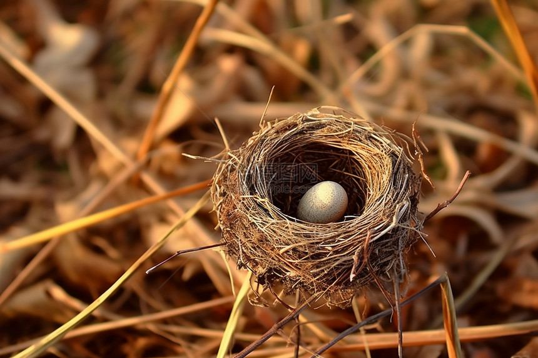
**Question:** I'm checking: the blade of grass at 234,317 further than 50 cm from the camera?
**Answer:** No.

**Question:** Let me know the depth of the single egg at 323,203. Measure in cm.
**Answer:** 33.3 cm.

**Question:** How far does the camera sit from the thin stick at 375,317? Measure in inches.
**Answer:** 12.1 in.

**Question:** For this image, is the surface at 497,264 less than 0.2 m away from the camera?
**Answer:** No.

